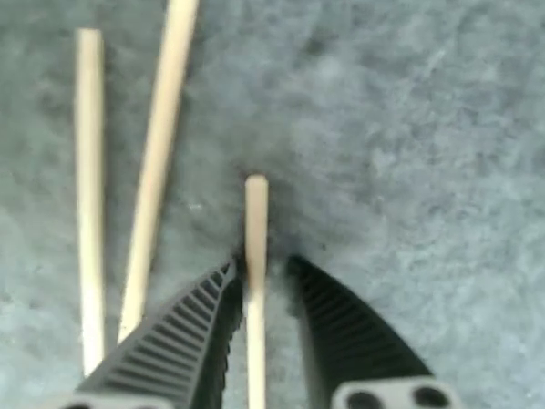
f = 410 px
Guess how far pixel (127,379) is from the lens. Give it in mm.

81

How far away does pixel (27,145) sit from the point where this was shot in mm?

104

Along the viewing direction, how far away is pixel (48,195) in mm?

110

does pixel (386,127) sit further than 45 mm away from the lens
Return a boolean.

True

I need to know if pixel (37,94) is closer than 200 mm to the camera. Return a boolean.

True

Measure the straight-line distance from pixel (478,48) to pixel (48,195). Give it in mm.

113

